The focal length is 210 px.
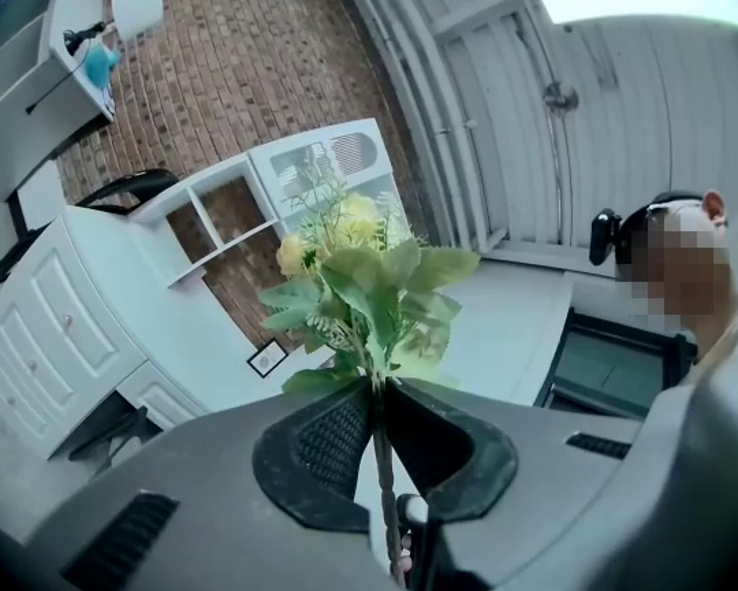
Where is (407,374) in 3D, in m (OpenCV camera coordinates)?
(0.022, 0.045, 0.114)

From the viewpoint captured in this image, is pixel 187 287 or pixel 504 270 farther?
pixel 504 270

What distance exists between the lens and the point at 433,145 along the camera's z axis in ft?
4.16

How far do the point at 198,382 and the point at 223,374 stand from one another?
0.440 ft

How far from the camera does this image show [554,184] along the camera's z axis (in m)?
1.05

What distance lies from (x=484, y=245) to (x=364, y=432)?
1.66 m

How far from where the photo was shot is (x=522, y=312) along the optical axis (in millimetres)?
1128

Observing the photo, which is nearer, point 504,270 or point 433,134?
point 433,134

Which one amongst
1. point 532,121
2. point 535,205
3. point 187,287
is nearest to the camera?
point 187,287

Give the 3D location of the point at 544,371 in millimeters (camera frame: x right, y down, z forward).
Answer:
(845, 385, 797)

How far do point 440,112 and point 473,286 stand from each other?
1298 millimetres

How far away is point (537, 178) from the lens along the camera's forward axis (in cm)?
111.5

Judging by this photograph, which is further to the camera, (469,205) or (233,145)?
(469,205)

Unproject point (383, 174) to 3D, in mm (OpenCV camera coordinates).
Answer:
(70, -606, 933)

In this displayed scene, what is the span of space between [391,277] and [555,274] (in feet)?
5.91

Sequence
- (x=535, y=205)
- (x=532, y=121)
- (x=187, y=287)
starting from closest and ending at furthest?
(x=187, y=287) → (x=532, y=121) → (x=535, y=205)

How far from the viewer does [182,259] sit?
2.353 ft

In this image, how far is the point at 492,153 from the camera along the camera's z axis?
124.8 centimetres

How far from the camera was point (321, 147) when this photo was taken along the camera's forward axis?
72.8 cm

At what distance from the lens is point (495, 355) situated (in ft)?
3.27

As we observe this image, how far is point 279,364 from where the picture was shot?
1106 millimetres

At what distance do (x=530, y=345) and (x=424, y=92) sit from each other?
5.610 ft

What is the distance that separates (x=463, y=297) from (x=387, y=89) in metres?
1.67
